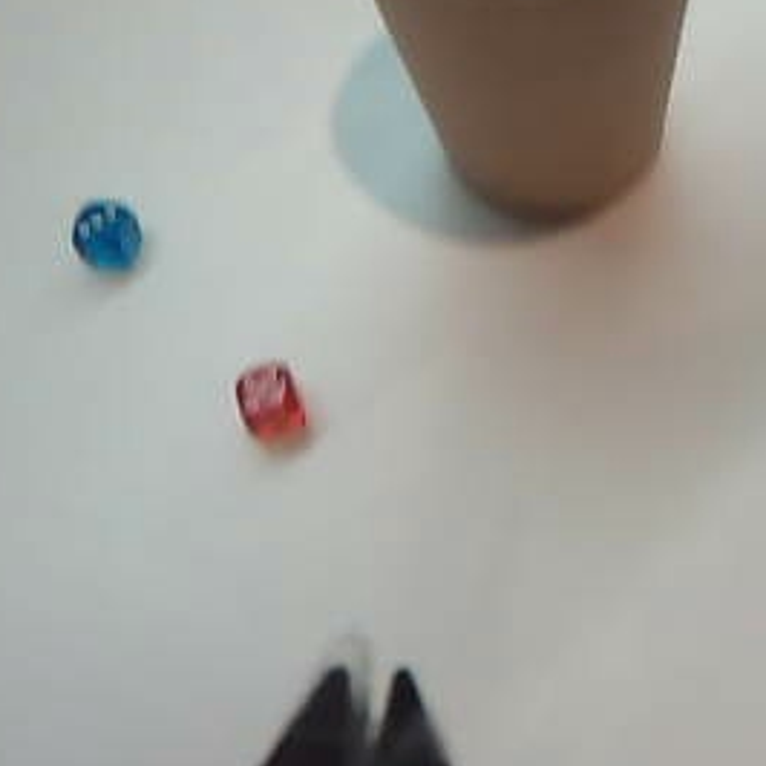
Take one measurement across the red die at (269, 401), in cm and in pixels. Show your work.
True size ≈ 1.9 cm
Opposite edges: (254, 366), (288, 445)
Apparent size = sqrt((288 - 254)^2 + (445 - 366)^2) = 86 px
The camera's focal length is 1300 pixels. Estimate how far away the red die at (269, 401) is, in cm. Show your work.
Depth = focal length * true size / apparent size = 1300 * 1.9 / 86 = 28.7 cm
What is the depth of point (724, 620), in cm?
24.4
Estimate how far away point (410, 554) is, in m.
0.259
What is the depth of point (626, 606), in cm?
24.8
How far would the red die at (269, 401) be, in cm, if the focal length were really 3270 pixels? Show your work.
Depth = focal length * true size / apparent size = 3270 * 1.9 / 86 = 72.2 cm
